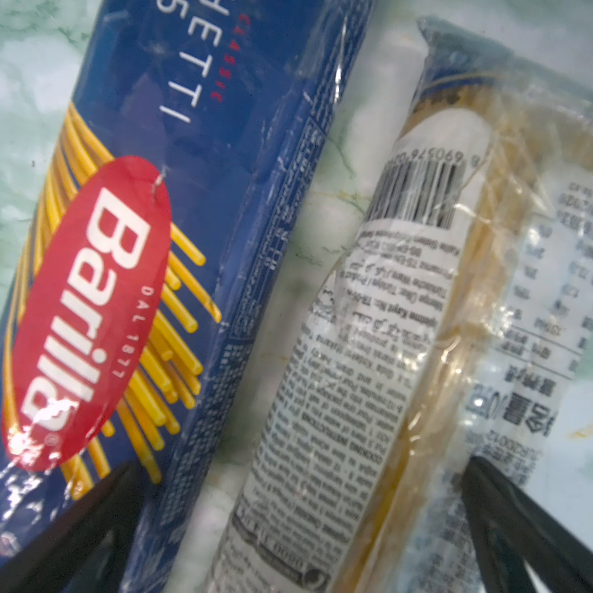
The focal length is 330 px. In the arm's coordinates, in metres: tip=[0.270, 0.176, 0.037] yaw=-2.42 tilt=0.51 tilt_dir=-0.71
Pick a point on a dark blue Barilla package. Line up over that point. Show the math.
Dark blue Barilla package: pixel (128, 282)
Going straight down, the gripper lands at: (290, 480)
Offset right in the image ~ -0.043 m
Offset up in the image ~ 0.053 m
Image right, in the arm's axes = (cos(yaw), sin(yaw)) = (cos(-2.42), sin(-2.42)) = (-0.751, -0.661)
Image up, in the arm's axes = (-sin(yaw), cos(yaw)) = (0.661, -0.751)
Move = offset right * image right + offset up * image up = -0.043 * (-0.751, -0.661) + 0.053 * (0.661, -0.751) = (0.067, -0.011) m
New position = tip + move = (0.270, 0.176) + (0.067, -0.011) = (0.337, 0.165) m
Distance to move = sqrt(0.067**2 + (-0.011)**2) = 0.068 m
Lined up before the move (within 0.02 m)? 0.068 >= 0.02, so no
